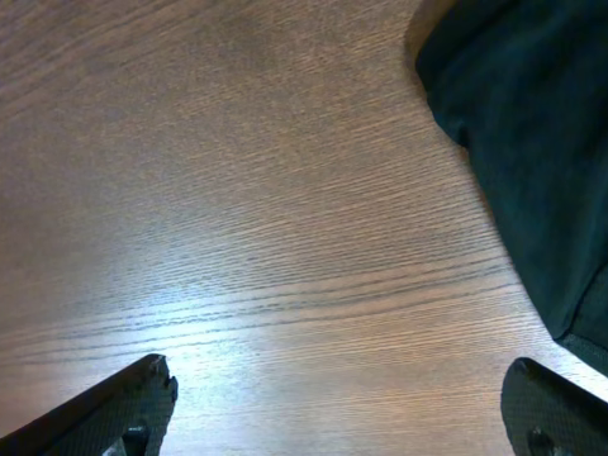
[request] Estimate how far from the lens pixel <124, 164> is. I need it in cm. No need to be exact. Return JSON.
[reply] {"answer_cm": 23}
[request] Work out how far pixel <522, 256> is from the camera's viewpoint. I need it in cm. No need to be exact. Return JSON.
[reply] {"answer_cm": 19}
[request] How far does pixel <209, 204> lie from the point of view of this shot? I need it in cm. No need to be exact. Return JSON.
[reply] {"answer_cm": 23}
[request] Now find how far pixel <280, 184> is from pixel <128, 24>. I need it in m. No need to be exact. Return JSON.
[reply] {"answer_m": 0.10}
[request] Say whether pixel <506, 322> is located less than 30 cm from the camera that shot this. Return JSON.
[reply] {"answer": true}
